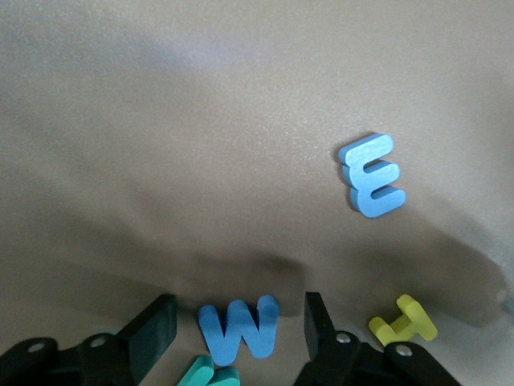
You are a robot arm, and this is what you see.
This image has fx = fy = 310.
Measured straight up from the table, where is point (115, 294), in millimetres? 0 millimeters
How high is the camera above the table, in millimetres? 134 millimeters
